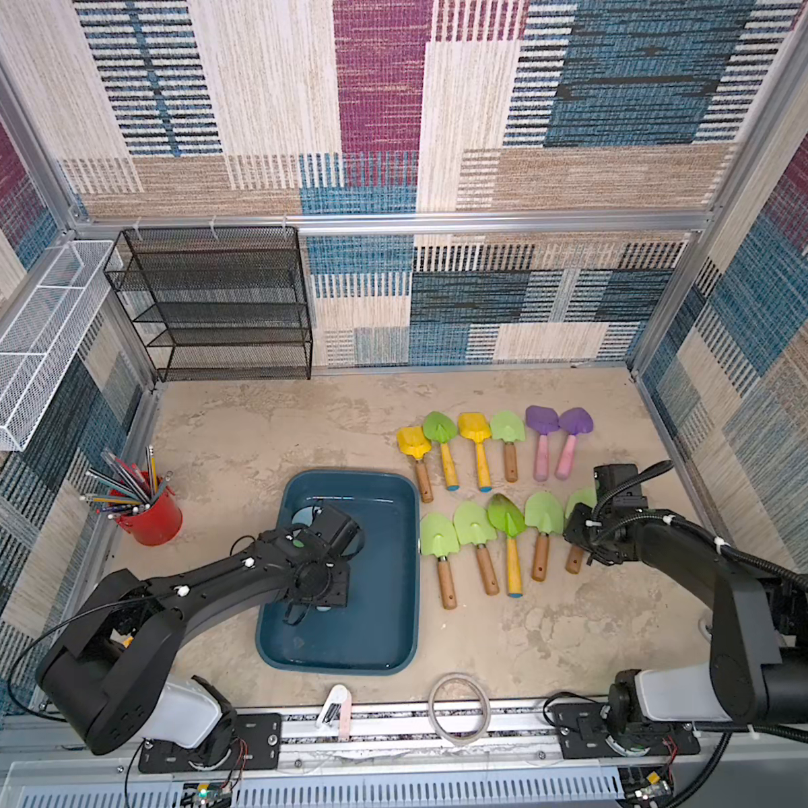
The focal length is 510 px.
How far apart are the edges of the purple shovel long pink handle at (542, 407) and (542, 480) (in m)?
0.190
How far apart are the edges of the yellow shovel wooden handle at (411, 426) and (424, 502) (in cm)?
17.6
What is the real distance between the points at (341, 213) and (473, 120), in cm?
27.5
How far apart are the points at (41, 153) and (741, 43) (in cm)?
110.3
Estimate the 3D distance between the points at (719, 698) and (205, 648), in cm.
70.9
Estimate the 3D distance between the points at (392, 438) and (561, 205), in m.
0.560
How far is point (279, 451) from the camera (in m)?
1.087
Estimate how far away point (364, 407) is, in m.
1.162
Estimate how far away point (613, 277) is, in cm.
108.9
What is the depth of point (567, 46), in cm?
75.4
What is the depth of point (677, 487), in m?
1.035
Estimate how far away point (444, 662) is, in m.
0.826
